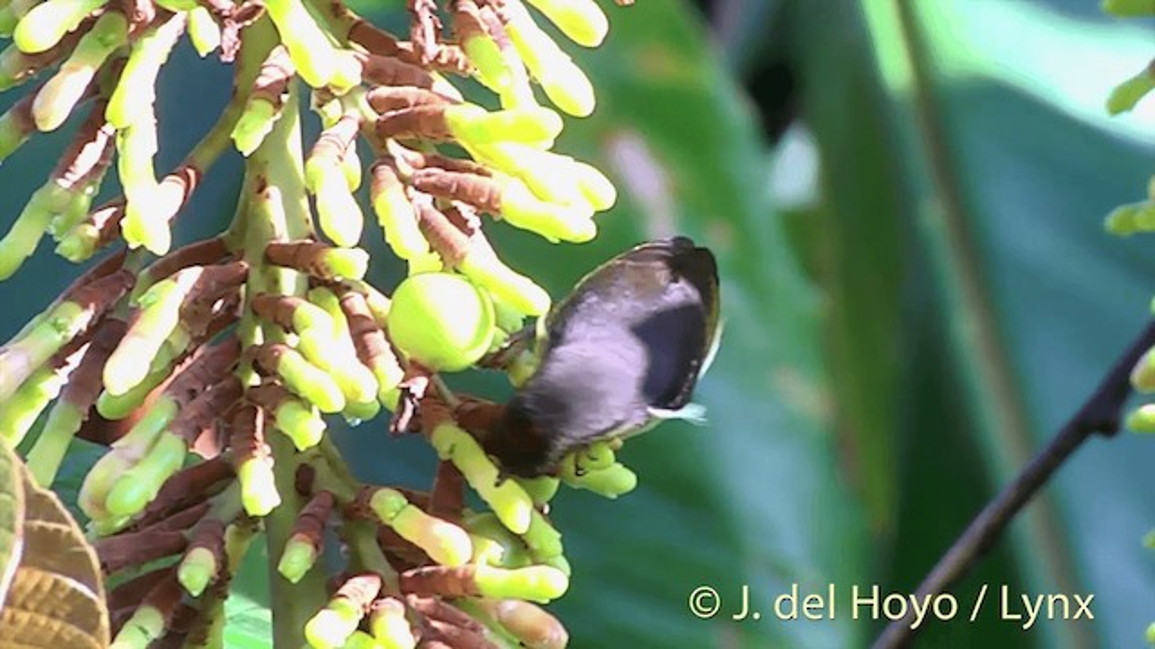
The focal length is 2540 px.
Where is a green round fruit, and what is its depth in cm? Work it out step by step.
Location: (441, 321)
Opposite edges: (392, 301), (489, 341)
Size in pixels = sqrt((489 - 392)^2 + (341 - 301)^2) = 105 px
Actual size ≈ 2.4 cm
Depth = focal length * actual size / size in pixels = 2540 * 2.4 / 105 = 58.1 cm
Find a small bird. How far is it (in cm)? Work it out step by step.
Location: (614, 357)
Opposite edges: (502, 469), (713, 256)
Size in pixels = sqrt((713 - 502)^2 + (469 - 256)^2) = 300 px
Actual size ≈ 7.6 cm
Depth = focal length * actual size / size in pixels = 2540 * 7.6 / 300 = 64.3 cm
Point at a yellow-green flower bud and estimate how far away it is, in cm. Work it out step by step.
Location: (148, 332)
Opposite edges: (110, 392), (188, 269)
Size in pixels = sqrt((188 - 110)^2 + (392 - 269)^2) = 146 px
Actual size ≈ 3.3 cm
Depth = focal length * actual size / size in pixels = 2540 * 3.3 / 146 = 57.4 cm
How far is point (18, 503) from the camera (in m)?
0.52
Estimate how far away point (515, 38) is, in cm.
60.3
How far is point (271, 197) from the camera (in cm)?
60.9
